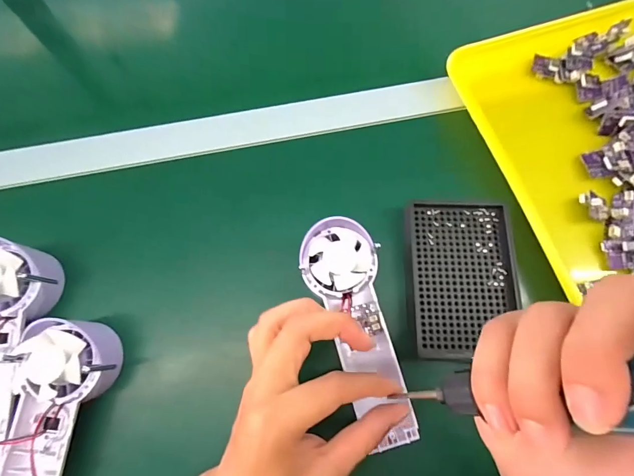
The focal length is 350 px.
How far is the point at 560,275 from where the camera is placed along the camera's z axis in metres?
0.297

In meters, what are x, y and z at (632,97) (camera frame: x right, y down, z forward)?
(0.314, -0.140, 0.353)

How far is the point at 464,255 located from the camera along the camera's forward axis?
0.316 meters

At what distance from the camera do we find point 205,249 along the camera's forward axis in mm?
453

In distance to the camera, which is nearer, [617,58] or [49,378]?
[49,378]

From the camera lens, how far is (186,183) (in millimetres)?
432

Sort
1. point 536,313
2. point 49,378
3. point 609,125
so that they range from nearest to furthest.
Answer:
1. point 536,313
2. point 49,378
3. point 609,125

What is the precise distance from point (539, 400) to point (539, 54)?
394 mm

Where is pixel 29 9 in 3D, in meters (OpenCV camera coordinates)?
(-0.515, -0.409, 0.636)

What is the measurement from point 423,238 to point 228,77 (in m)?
0.891

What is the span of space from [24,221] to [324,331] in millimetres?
362

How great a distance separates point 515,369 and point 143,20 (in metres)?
1.000

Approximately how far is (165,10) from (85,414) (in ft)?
2.933

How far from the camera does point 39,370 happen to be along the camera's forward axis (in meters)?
0.255

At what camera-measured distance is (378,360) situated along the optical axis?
27.7 cm

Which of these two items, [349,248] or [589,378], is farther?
[349,248]

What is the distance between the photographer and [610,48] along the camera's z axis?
1.241 ft

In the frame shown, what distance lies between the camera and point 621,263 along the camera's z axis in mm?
319

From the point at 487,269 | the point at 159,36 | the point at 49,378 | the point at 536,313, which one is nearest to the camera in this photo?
the point at 536,313

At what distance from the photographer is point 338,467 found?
20.7 cm

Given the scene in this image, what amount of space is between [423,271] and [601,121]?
0.242m

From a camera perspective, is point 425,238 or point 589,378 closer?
point 589,378

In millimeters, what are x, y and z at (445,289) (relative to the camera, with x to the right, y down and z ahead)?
(112, 45, 308)
